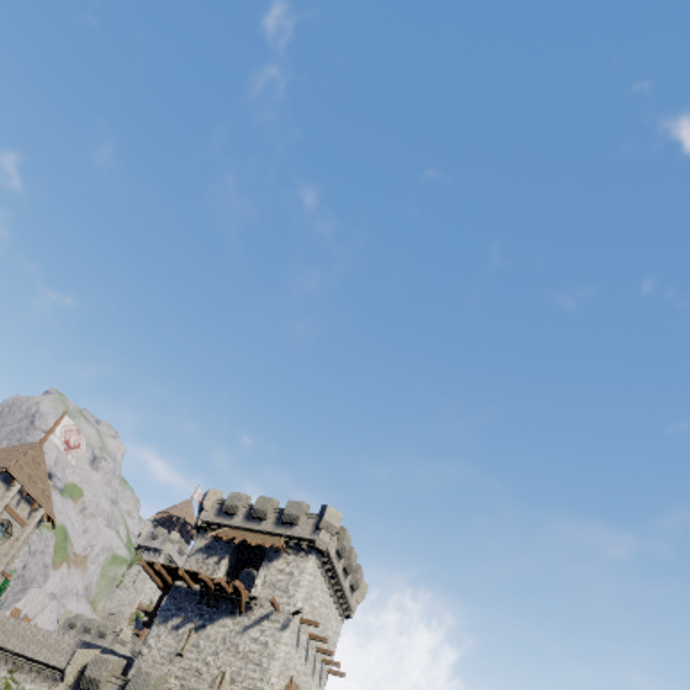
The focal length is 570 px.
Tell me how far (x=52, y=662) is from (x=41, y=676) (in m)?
1.43

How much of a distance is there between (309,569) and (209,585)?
6950mm

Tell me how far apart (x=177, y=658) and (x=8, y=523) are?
16.8m

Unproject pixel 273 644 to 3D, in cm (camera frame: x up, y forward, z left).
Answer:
(-1900, 3435, 472)

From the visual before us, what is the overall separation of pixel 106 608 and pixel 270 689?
51420 mm

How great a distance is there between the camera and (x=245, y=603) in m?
36.8

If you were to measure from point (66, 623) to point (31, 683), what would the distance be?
91.7ft

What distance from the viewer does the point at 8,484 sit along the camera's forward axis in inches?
1547

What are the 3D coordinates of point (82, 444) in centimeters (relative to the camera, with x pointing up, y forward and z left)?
(-942, 4972, 2474)

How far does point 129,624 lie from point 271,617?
46.6 meters

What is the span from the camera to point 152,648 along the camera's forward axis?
3536 cm

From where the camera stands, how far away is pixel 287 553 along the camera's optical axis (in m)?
39.2

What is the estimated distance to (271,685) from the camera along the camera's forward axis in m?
32.7

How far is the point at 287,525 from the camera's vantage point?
40716 mm

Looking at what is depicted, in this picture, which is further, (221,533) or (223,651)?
(221,533)

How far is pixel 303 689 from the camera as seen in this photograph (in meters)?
37.2

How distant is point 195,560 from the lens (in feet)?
132

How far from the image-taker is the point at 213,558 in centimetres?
4006

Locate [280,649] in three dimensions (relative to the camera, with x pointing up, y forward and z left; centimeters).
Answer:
(-1919, 3412, 423)
